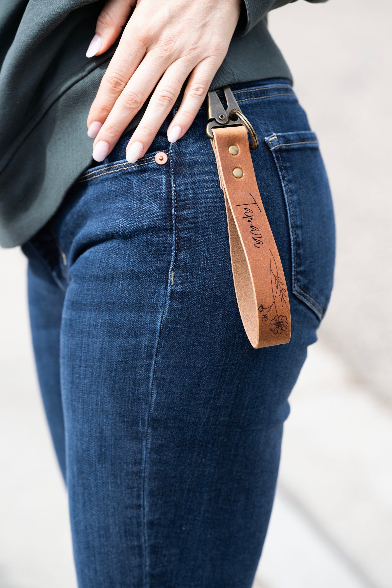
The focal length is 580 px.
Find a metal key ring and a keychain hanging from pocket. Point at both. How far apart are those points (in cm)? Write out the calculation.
Metal key ring: pixel (247, 127), depth ≈ 41.5 cm
Keychain hanging from pocket: pixel (248, 227), depth ≈ 39.4 cm
Difference across the image ≈ 7.5 cm
Depth difference = 41.5 - 39.4 = 2.1 cm
Total distance = √(difference across the image² + depth difference²) = √(7.5² + 2.1²) = 7.8 cm
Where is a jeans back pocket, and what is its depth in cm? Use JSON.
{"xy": [307, 215], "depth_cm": 43.6}
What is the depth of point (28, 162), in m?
0.465
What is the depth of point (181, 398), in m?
0.420
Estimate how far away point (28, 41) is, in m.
0.406
